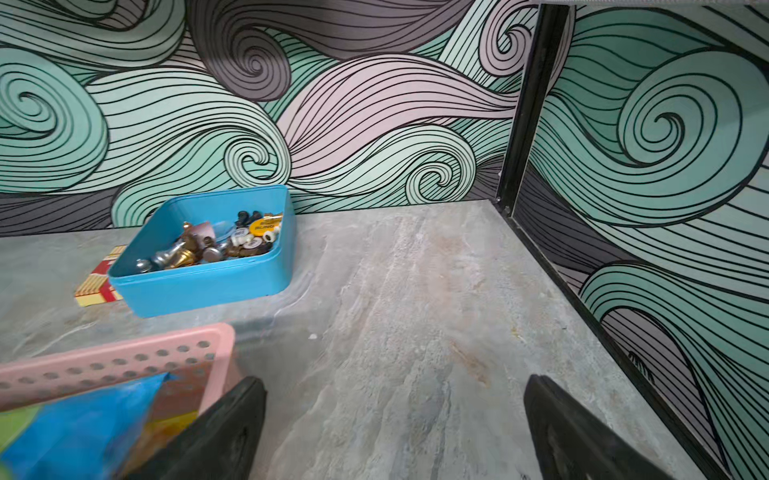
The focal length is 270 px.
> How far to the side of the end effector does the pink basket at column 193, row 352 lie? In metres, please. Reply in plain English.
The left/right gap between the gripper fingers and the pink basket at column 193, row 352 measures 0.162 m to the left.
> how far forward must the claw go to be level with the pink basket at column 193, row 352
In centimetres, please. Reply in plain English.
Looking down the gripper's axis, the fingertips are behind the pink basket at column 193, row 352 by 9.2 cm.
